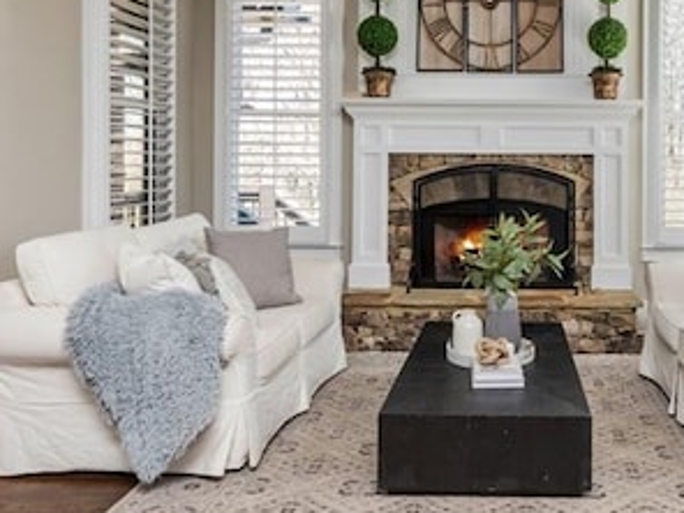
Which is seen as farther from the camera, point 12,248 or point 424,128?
point 424,128

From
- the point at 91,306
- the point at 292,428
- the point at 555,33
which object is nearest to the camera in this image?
the point at 91,306

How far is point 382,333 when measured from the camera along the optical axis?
5.39 m

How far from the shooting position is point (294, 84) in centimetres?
583

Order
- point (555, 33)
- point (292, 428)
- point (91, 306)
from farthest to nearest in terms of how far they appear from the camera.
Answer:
point (555, 33) > point (292, 428) > point (91, 306)

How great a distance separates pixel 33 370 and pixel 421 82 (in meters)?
3.15

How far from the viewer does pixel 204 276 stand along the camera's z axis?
3679 mm

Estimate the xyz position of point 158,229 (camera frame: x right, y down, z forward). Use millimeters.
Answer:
(-869, -143, 4307)

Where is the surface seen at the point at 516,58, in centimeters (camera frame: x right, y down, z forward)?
(117, -133, 544)

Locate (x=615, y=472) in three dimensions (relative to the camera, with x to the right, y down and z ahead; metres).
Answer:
(1.04, 0.82, 3.14)

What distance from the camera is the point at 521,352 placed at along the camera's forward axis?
3512 mm

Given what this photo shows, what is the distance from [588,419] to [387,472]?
730 mm

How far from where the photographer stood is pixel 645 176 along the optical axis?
5.43 meters

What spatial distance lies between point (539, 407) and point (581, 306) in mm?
2286

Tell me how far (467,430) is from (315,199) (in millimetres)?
3154

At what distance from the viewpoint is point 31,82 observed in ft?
13.4

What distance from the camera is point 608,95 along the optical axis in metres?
5.18

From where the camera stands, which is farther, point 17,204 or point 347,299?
point 347,299

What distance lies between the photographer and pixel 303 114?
583 cm

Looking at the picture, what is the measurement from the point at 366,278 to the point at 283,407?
2.02m

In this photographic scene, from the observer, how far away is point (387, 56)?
18.4 feet

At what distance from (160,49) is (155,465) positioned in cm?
305
